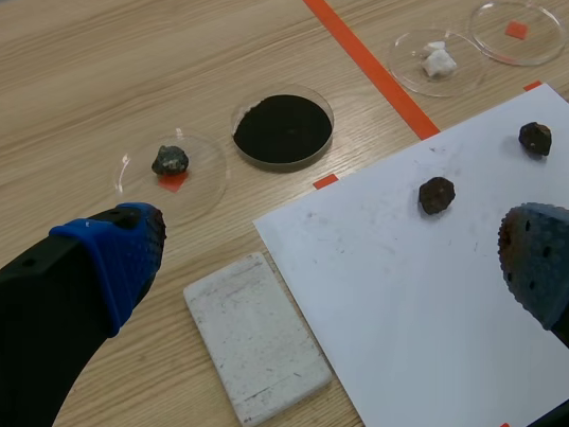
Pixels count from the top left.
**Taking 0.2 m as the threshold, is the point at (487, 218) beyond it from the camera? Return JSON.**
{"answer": true}

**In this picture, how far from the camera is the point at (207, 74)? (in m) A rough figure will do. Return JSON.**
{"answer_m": 0.41}

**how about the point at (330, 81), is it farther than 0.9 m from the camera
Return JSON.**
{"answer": false}

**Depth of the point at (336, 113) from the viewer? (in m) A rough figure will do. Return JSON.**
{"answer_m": 0.37}

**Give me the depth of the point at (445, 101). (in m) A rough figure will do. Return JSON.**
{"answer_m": 0.37}

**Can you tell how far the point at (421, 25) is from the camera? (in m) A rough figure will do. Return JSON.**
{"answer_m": 0.42}

